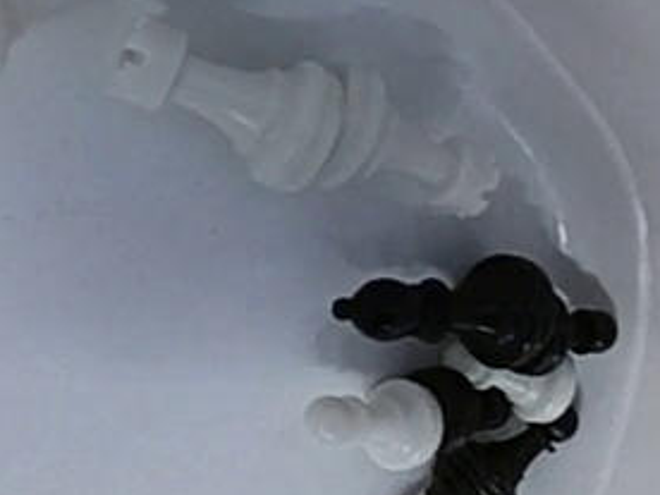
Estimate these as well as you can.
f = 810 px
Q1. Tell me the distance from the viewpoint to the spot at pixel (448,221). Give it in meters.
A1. Approx. 0.135 m.

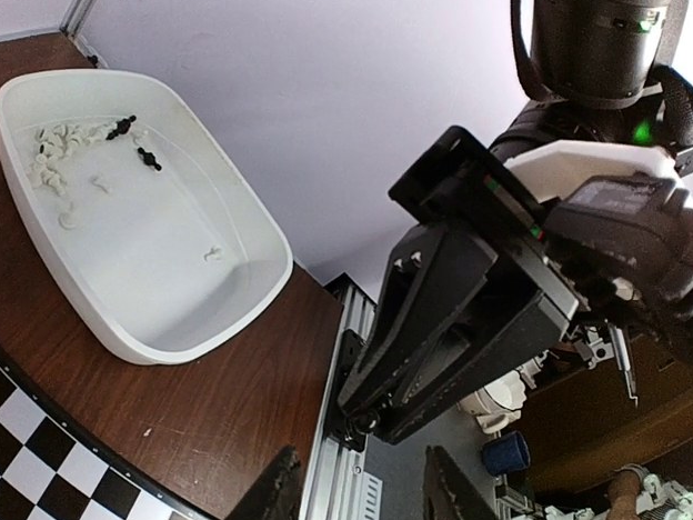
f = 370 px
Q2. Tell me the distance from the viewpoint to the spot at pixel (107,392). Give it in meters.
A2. Approx. 0.271 m.

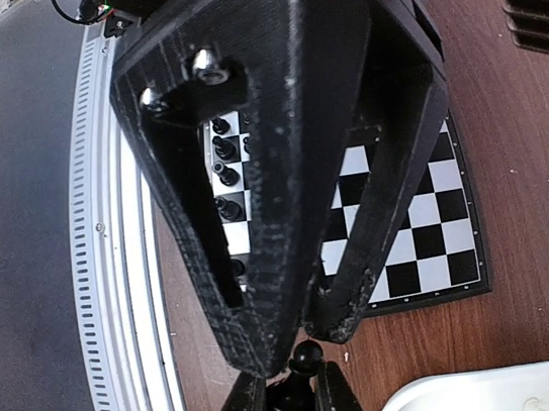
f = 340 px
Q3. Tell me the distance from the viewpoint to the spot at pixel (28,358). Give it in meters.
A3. Approx. 0.363 m.

